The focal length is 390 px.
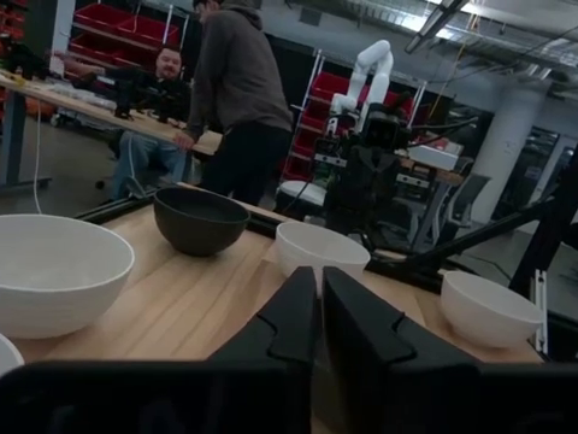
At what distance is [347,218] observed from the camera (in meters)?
0.754

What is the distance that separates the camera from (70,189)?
11.040 feet

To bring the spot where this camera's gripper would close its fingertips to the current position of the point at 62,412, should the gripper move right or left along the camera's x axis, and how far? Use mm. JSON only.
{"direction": "left", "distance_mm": 31}

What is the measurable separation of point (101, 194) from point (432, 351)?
384.3cm

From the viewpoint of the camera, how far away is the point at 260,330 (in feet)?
0.223

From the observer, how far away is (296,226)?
0.668 m

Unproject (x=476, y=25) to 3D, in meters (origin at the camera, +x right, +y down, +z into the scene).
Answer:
(2.345, -2.389, 4.871)

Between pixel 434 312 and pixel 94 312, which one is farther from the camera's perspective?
pixel 434 312

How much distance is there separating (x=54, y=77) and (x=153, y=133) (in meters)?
1.318

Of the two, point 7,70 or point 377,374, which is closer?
point 377,374

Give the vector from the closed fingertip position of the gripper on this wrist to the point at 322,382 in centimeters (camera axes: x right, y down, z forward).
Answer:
(1.6, 11.1, 19.8)

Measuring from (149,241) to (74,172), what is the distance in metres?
3.746

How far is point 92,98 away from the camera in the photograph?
259.6cm

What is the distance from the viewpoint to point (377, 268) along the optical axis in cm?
78.8

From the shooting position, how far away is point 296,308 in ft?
0.256

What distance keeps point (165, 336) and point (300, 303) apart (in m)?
0.366

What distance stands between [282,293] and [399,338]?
2.9 cm

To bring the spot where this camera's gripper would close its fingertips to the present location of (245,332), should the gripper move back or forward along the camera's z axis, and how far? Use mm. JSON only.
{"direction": "back", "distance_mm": 41}

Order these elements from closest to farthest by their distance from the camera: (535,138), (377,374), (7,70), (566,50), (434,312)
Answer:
(377,374) → (434,312) → (7,70) → (566,50) → (535,138)

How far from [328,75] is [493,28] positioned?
83.20 inches

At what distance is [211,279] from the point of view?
1.814ft

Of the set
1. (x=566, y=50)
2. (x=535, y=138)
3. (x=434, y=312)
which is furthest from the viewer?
(x=535, y=138)

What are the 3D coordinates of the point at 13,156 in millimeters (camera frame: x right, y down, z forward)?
(-2175, -480, 3054)

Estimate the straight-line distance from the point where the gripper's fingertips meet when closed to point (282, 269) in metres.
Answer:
0.496

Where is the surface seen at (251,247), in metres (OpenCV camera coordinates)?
(-0.069, 0.056, 0.713)

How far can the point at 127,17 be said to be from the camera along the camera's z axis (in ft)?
17.173

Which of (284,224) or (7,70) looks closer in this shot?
(284,224)
